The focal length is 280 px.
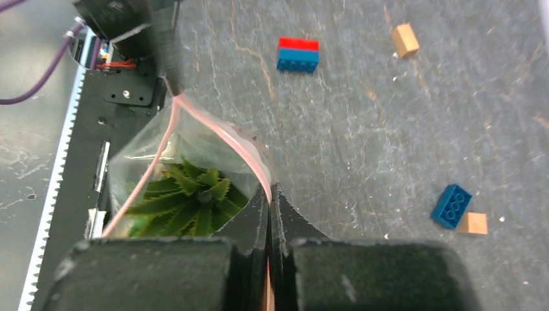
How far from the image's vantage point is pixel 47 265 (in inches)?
13.97

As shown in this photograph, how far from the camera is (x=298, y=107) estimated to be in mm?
450

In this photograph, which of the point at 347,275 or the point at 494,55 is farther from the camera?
the point at 494,55

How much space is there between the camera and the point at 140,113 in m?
0.413

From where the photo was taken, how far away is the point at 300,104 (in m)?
0.451

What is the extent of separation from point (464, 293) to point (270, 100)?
0.430 metres

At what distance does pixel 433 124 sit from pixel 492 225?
0.613 feet

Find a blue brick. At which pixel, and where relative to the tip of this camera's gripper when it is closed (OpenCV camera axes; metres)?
(451, 205), offset (0.272, 0.058, 0.271)

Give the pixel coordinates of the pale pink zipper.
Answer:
[243,152]

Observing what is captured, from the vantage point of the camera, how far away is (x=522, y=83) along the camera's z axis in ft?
1.690

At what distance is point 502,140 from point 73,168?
68.4 centimetres

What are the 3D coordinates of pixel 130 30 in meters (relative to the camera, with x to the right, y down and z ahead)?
(-0.174, -0.153, 0.339)

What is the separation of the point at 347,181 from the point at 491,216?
244mm

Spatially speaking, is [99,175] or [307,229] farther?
[99,175]

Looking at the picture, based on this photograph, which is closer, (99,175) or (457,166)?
(99,175)

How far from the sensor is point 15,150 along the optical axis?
38.1 cm

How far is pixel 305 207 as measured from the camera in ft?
1.363

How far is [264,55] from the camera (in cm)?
46.3

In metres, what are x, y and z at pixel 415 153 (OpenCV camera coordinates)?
(0.233, -0.005, 0.457)
